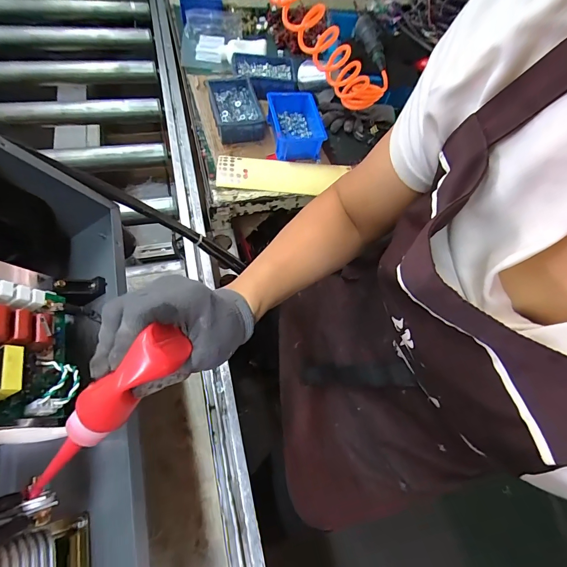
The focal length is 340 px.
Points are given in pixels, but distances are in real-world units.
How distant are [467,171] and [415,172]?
79mm

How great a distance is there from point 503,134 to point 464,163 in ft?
0.081

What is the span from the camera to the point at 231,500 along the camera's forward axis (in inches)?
16.65

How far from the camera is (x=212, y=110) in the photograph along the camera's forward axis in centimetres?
72.1

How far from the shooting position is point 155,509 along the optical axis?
1.355ft

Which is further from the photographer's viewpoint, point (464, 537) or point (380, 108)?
point (464, 537)

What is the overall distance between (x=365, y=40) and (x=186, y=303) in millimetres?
858

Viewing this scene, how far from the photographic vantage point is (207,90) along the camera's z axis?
733 millimetres

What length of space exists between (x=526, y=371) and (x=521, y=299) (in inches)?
2.24

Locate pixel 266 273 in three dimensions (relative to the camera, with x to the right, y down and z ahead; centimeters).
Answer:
(-1.7, -1.0, 33.4)

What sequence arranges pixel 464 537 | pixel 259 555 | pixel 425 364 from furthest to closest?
pixel 464 537
pixel 259 555
pixel 425 364

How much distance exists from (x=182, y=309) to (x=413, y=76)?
2.632ft

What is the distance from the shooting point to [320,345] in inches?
20.27

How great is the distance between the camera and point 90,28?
0.869 meters

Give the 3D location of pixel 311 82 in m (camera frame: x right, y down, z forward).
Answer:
(0.062, -0.446, 0.756)

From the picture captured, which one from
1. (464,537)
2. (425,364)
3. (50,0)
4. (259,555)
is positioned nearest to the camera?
(425,364)

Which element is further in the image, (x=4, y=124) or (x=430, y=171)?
(x=4, y=124)

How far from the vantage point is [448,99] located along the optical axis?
215mm

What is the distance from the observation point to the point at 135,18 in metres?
1.064

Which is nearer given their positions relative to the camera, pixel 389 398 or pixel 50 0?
pixel 389 398

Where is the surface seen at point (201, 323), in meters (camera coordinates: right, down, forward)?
(-0.062, 0.030, 0.256)

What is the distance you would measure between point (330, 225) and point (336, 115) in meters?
0.510

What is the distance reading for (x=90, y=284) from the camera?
39.1cm
